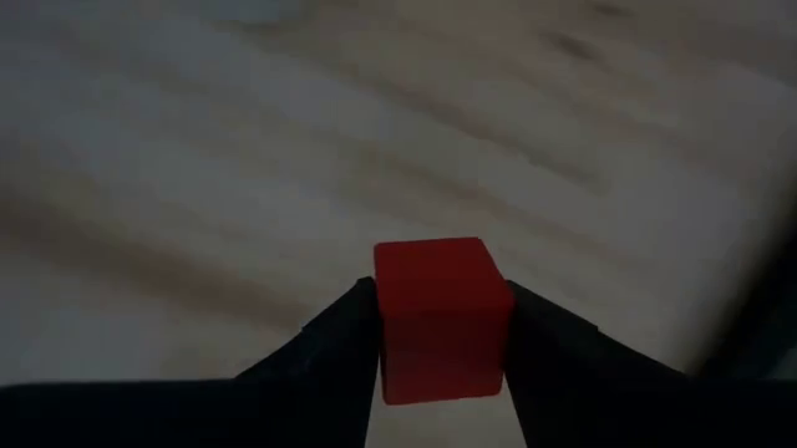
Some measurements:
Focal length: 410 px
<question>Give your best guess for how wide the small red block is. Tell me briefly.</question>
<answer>I'd say 2.8 cm.</answer>
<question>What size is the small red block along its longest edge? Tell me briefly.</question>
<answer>4.0 cm.</answer>
